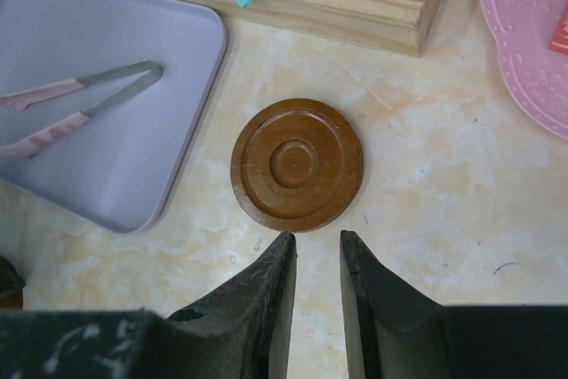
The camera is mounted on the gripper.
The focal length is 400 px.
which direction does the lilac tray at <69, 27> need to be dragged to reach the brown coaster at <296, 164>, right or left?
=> Right.
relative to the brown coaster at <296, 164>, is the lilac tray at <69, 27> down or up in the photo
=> Up.
